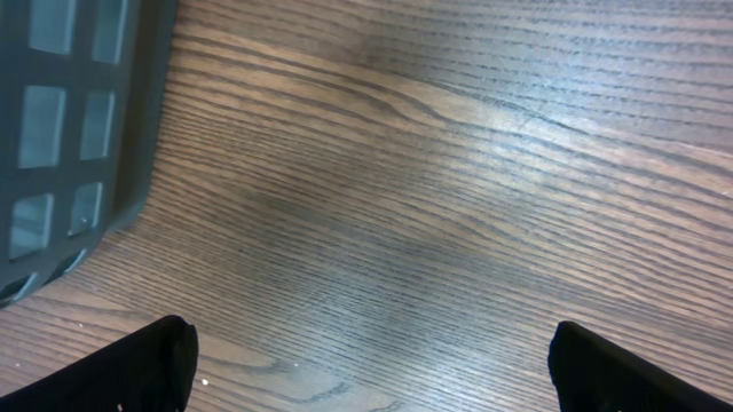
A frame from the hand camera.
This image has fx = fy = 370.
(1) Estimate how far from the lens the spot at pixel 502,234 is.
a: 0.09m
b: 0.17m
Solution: b
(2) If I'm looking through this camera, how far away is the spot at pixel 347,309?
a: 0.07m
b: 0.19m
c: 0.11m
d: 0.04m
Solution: b
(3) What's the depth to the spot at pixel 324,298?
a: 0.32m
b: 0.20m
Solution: b
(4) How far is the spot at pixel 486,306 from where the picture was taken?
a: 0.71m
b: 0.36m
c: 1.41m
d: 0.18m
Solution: d
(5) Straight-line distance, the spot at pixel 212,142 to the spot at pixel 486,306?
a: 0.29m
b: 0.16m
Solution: b
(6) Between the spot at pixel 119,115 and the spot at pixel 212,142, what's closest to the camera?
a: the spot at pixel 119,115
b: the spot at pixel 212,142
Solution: a
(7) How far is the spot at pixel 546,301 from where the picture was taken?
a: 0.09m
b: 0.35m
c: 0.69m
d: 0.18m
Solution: d
